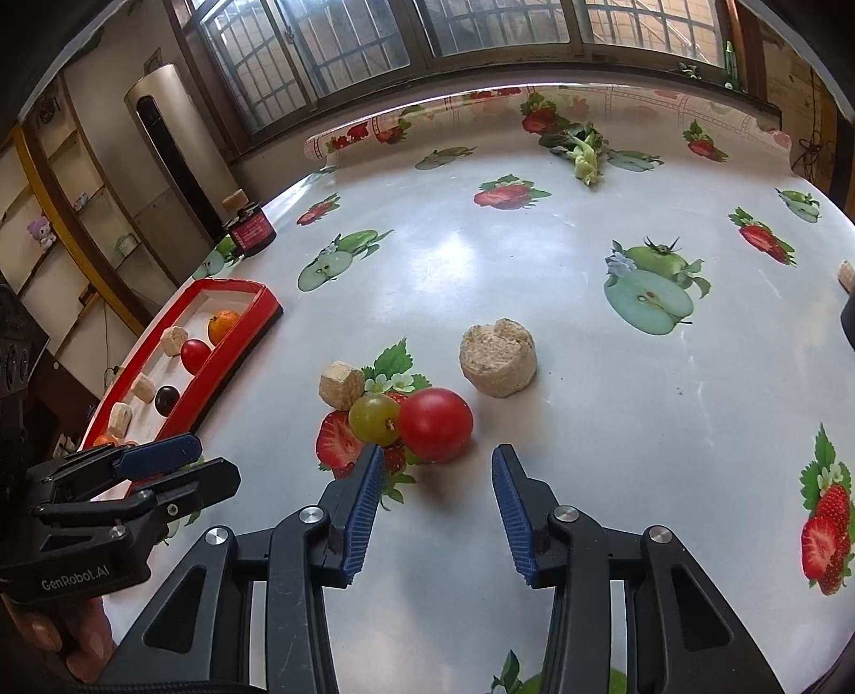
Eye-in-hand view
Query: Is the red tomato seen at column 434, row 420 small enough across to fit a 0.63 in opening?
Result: No.
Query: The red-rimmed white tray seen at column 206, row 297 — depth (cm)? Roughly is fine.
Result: I'd estimate 35 cm.
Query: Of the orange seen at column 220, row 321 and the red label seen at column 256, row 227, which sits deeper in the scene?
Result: That's the red label.
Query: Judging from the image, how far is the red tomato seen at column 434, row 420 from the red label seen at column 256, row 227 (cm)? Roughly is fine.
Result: Roughly 39 cm in a straight line.
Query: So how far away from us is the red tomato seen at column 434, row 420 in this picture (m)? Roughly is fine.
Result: About 0.13 m from the camera.
